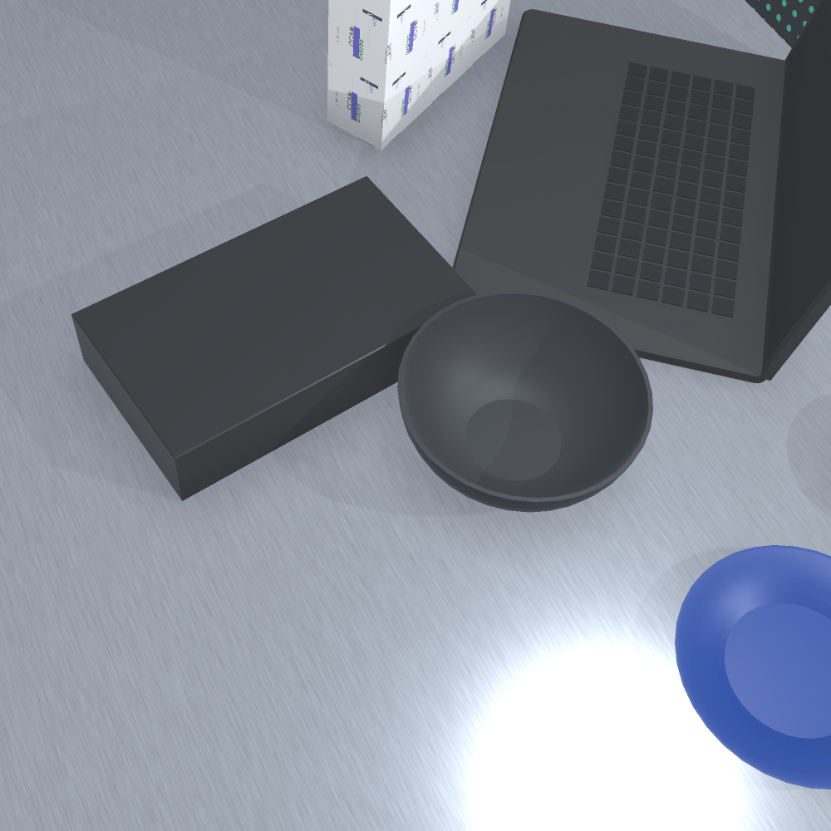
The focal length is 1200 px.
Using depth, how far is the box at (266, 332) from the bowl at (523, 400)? 18.8 cm
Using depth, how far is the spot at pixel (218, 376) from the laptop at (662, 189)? 40.5 cm
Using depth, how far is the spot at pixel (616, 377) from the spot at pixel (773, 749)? 26.1 cm
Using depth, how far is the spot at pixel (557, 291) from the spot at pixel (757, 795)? 38.2 cm
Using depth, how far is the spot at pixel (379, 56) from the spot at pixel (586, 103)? 20.3 cm
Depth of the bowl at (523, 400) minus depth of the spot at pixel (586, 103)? -16.6 cm
